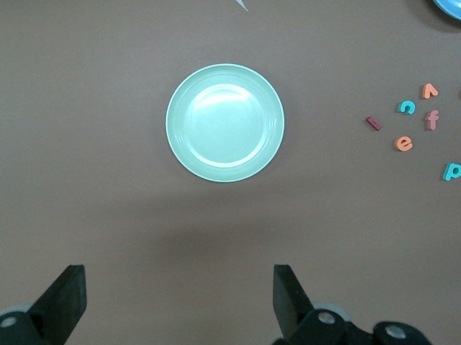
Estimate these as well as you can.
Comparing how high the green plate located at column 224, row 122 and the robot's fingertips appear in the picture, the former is higher.
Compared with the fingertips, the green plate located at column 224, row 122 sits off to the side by 51 millimetres to the right.
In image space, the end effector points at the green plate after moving up.
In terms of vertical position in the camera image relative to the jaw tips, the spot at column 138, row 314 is further down.
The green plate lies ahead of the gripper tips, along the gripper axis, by 393 millimetres.
